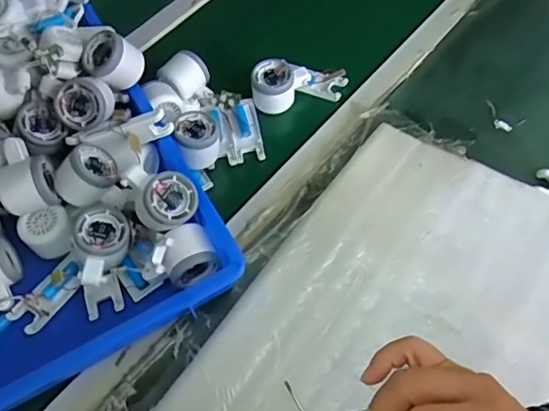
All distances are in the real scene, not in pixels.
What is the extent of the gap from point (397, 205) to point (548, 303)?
193 millimetres

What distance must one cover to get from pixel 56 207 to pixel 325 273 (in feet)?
1.046

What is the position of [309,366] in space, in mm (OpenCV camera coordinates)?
(37, 172, 554)

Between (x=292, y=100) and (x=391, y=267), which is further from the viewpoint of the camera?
(x=292, y=100)

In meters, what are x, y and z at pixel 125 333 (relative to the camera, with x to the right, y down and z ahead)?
(-0.165, 0.142, 0.572)

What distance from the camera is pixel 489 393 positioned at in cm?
28.0

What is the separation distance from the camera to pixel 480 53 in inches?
29.95

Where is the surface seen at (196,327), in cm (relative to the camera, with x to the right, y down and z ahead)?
(-8.7, 13.6, 57.8)

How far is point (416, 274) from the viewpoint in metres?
0.583

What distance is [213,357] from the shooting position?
1.825 ft

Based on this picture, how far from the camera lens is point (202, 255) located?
56.1 centimetres

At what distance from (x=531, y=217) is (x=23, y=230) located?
0.584m

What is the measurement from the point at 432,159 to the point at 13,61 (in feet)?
1.770

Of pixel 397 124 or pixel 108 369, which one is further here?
pixel 397 124

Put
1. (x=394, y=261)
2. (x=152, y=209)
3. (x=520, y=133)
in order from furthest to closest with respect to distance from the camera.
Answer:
(x=520, y=133) → (x=394, y=261) → (x=152, y=209)

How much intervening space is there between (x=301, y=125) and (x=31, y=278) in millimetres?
414

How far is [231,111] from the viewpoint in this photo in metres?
0.709

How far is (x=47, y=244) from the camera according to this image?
1.954 ft

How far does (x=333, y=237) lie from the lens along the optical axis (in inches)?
24.27

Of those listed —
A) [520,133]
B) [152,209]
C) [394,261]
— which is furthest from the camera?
[520,133]

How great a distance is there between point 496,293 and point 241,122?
0.382m

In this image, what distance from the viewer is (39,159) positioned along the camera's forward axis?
22.55 inches

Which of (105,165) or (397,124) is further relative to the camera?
(397,124)
